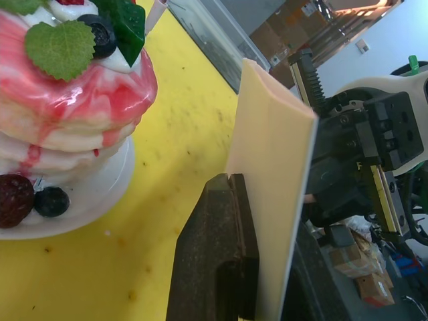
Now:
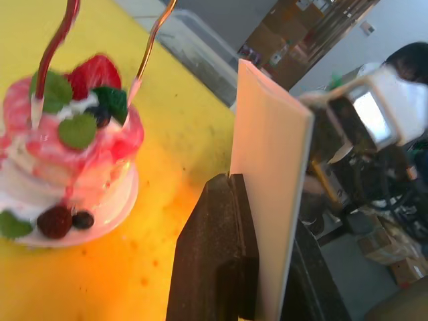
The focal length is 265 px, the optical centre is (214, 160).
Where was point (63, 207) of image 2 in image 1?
[21, 177]
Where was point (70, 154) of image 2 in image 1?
[42, 88]
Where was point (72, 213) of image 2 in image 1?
[36, 189]
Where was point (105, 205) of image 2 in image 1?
[87, 184]
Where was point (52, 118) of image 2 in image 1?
[16, 20]
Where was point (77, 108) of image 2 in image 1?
[64, 13]
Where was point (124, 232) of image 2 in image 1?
[108, 224]
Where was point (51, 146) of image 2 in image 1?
[8, 66]
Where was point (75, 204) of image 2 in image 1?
[42, 177]
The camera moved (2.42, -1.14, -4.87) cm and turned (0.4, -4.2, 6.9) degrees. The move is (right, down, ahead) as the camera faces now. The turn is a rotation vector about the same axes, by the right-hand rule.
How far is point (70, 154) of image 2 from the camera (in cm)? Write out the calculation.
Same point in image 1: (42, 88)
Lens distortion: small
Corrected for the turn = (42, 88) rotated by (-0.4, 4.2, -6.9) degrees = (62, 112)
Disparity in y = 112 - 154 = -42 px
Pixels from centre = 112 - 160 = -48 px
Depth = (focal length * move down - pixels from centre * move ahead) / disparity = (265 * (-1.14) - (-48) * (-4.87)) / (-42) = (-302.1 - 233.76) / (-42) = -535.86 / (-42) = 12.8 cm
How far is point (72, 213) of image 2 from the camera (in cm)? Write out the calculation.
Same point in image 1: (36, 189)
Lens distortion: small
Corrected for the turn = (36, 189) rotated by (-0.4, 4.2, -6.9) degrees = (67, 209)
Disparity in x = 67 - 72 = -5 px, too small to triangulate
Depth: about 15.2 cm
